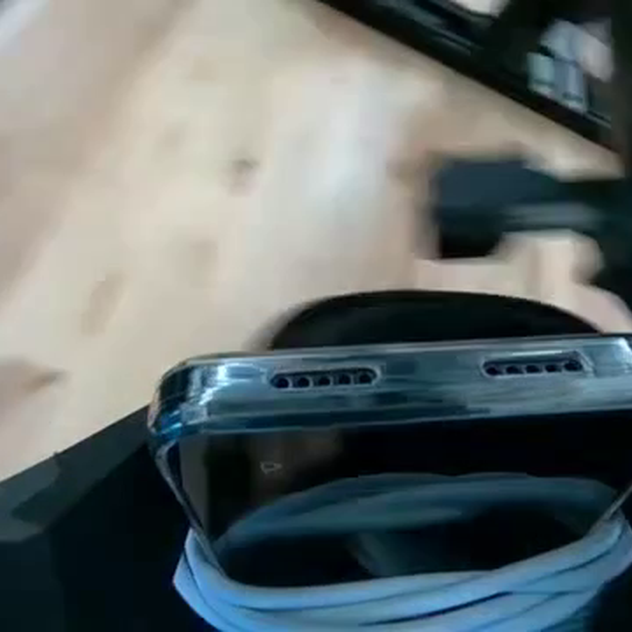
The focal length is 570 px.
(1) Report fingertip-to-phone at column 409, row 422 range. Give it in m.
Solution: 0.042 m.
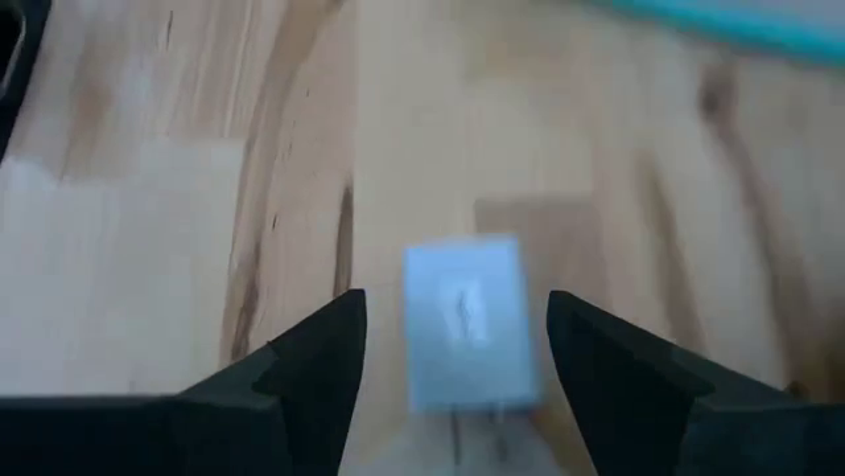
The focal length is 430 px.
(2) Report fingertip-to-small white block at column 465, row 321 range. Give it in m.
Solution: 0.011 m.
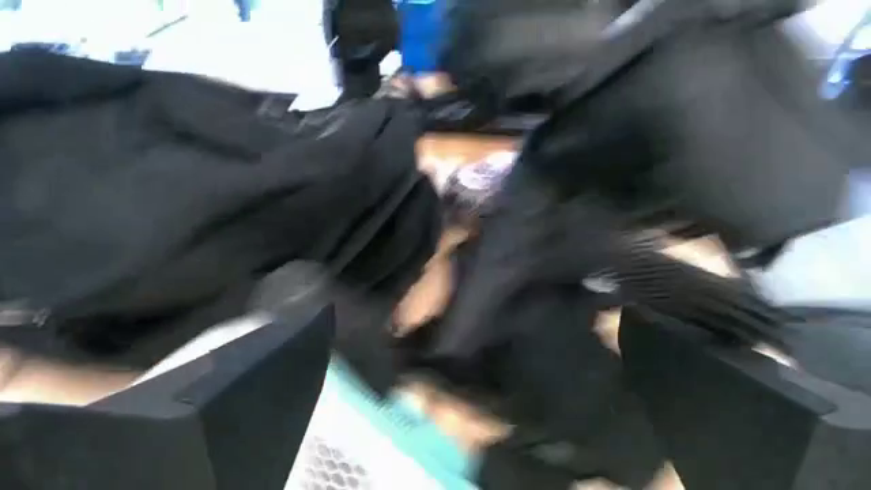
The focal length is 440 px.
(3) Report fingertip-to-backpack at column 165, row 191 range. Give it in m.
Solution: 0.228 m.
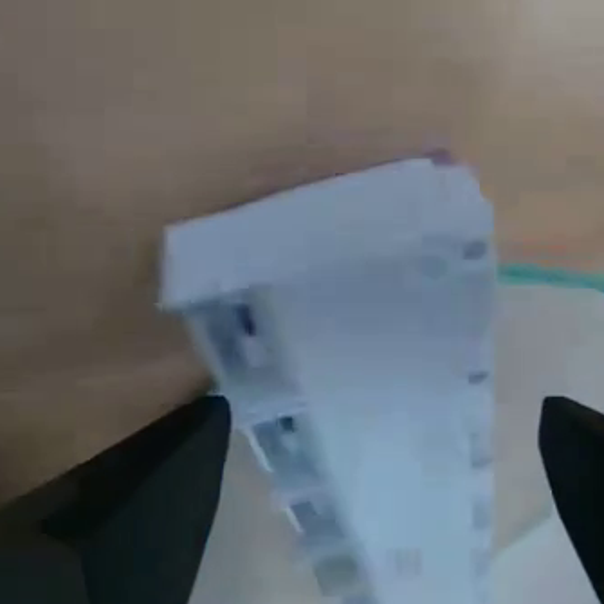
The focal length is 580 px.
(4) Report fingertip-to-pale ribbed block at column 354, row 343 range. Give it in m.
Solution: 0.017 m.
